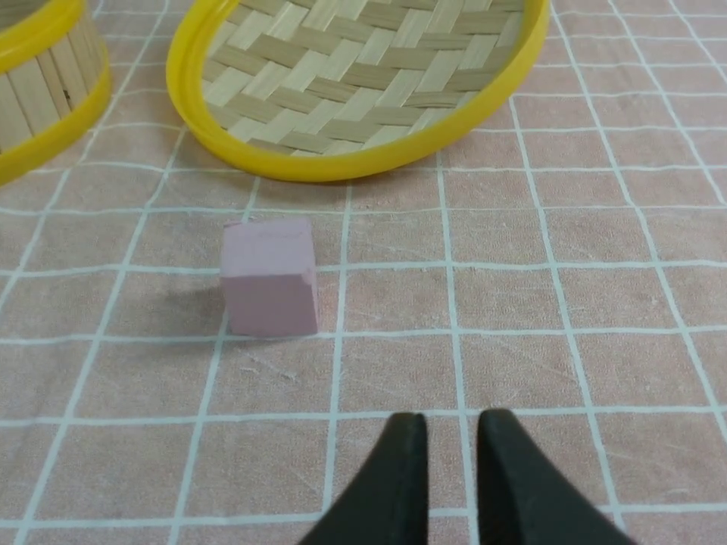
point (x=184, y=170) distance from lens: 15.0 in
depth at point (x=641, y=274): 12.2 in
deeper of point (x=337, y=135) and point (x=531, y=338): point (x=337, y=135)
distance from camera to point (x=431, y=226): 13.3 in
